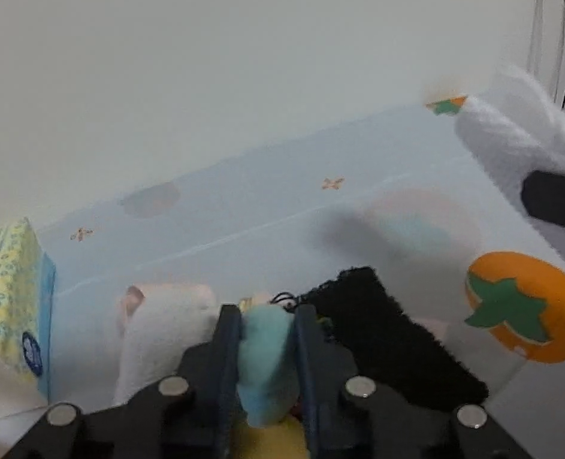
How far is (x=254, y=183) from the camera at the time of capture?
31.5cm

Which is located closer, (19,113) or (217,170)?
(19,113)

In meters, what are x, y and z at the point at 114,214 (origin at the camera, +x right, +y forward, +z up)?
(-0.147, 0.299, 0.013)

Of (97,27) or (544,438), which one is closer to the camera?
(544,438)

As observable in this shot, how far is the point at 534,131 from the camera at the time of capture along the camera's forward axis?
0.372 feet

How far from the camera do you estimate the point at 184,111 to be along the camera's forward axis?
0.31 meters

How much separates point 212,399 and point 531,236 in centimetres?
24.1

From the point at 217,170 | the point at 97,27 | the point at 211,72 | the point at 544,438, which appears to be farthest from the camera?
the point at 217,170

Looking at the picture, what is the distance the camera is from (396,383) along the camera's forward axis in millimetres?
124

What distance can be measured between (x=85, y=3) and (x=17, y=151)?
5.46 inches

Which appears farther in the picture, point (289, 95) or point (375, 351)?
point (289, 95)

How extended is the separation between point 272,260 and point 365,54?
0.853ft

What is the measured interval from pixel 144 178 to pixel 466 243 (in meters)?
0.28

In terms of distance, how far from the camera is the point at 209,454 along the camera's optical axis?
0.06 m

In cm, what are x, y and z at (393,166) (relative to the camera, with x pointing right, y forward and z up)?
(10.0, 31.5, 5.6)

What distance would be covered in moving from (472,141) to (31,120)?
1.036 feet

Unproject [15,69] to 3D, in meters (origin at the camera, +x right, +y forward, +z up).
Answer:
(-0.215, 0.218, 0.129)

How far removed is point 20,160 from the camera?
25.9cm

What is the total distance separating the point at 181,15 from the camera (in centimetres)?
26.2

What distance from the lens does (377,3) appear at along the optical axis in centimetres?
32.8

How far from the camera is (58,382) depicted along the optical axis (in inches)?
6.52

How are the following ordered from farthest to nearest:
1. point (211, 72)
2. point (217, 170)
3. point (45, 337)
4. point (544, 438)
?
point (217, 170)
point (211, 72)
point (45, 337)
point (544, 438)

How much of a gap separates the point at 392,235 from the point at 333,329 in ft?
0.38
